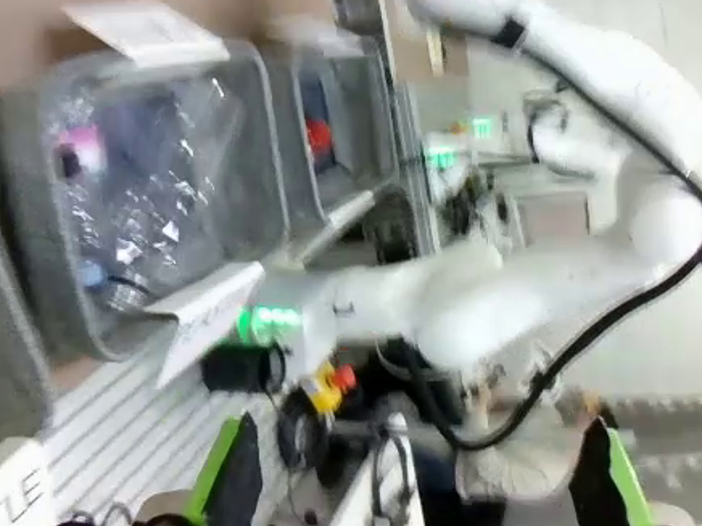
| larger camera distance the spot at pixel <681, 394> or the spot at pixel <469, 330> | the spot at pixel <681, 394> |
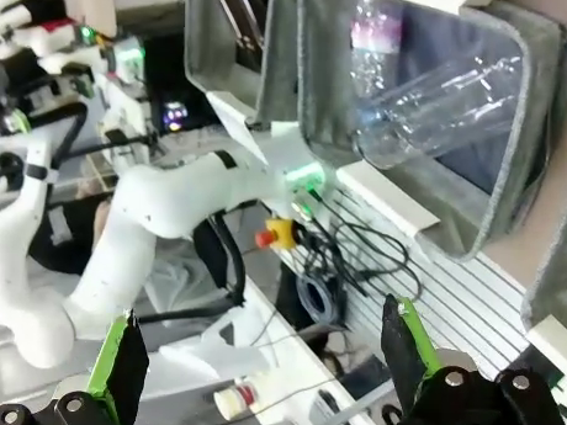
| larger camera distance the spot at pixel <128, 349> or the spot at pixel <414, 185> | the spot at pixel <414, 185> |
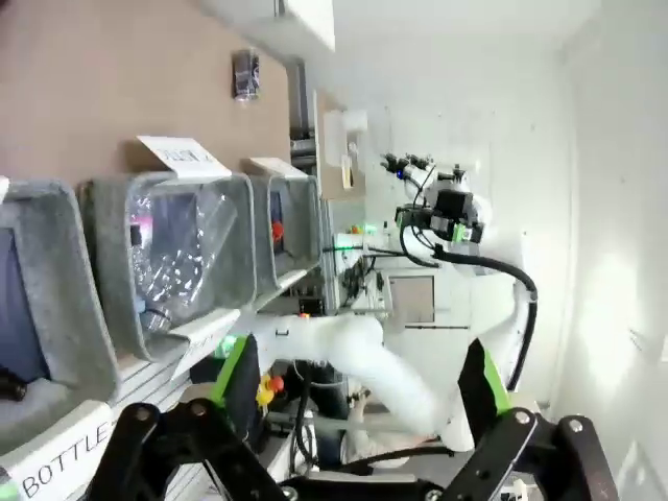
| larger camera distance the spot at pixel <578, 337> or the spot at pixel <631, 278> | the spot at pixel <578, 337> |
